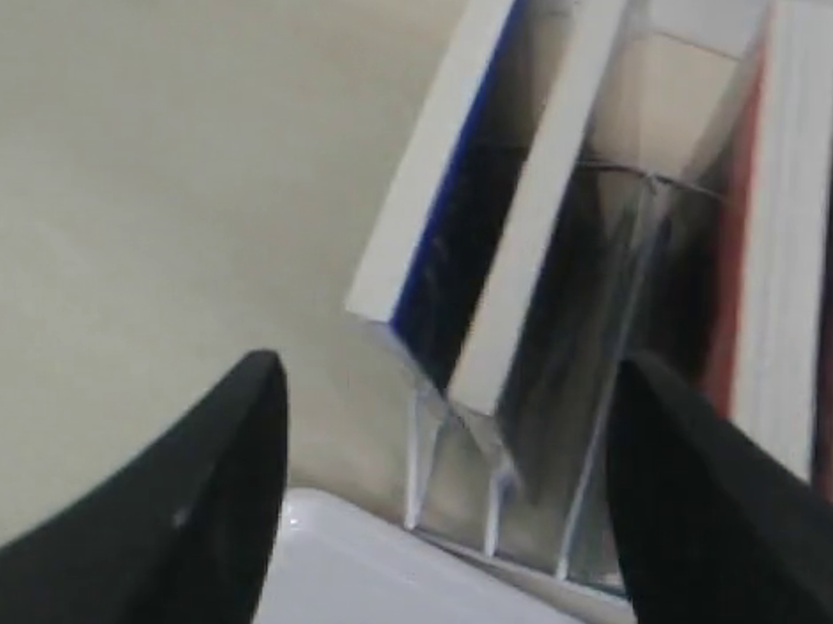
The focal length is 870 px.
**Question:** how far in front of the tool tip is the book at (428,257), along the approach
No need to be exact.
**Answer:** 9 cm in the pointing direction.

**Question:** Verify: TCP axis passes within 4 cm of the book at (428,257). Write 1 for yes and 0 for no.
**Answer:** 1

